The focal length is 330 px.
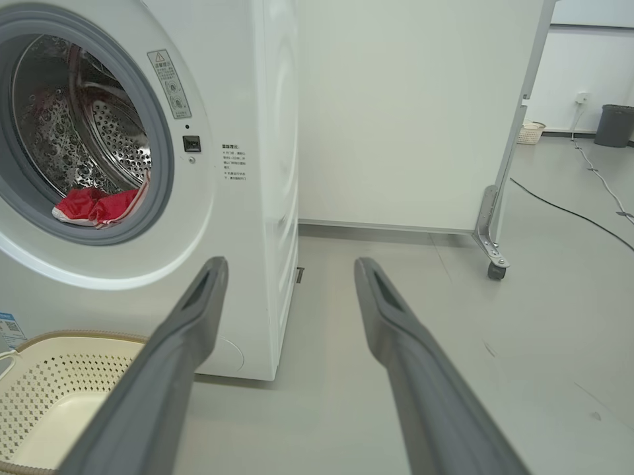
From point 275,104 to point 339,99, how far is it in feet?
1.732

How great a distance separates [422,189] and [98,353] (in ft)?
3.133

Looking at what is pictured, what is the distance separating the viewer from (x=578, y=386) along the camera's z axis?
26.78 inches

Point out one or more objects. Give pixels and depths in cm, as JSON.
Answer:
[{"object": "dark bin", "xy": [615, 125], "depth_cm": 254.0}]

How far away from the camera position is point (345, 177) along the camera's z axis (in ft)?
3.417

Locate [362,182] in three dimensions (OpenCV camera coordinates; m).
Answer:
(0.143, -0.174, 1.045)

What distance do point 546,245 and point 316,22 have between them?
3.485 feet

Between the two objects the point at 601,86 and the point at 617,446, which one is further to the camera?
the point at 601,86

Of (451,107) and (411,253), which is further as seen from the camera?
(411,253)

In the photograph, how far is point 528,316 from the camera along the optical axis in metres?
0.862

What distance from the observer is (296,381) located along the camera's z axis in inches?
25.02

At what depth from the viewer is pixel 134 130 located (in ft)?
2.409

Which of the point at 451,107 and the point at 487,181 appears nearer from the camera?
the point at 451,107

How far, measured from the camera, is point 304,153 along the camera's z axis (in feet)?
3.258

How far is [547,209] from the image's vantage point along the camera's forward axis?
1.495 metres

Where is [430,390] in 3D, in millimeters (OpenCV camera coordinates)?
(22, 30, 67)

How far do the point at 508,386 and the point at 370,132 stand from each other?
2.306 ft

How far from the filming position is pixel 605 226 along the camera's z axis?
1.373 m
